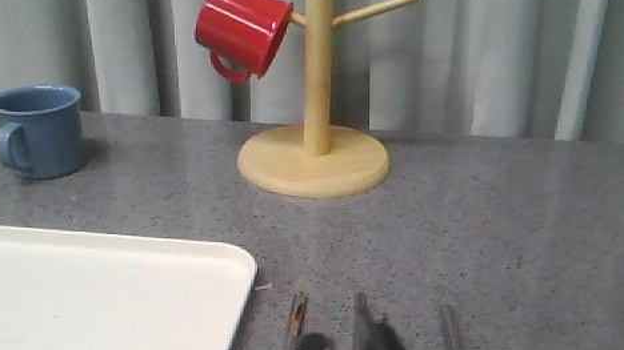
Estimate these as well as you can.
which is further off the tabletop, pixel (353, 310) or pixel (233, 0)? pixel (233, 0)
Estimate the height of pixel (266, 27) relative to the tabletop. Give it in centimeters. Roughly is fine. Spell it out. thirteen centimetres
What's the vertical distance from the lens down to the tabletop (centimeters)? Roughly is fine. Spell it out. twenty-eight centimetres
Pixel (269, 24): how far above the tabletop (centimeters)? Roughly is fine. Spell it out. fourteen centimetres
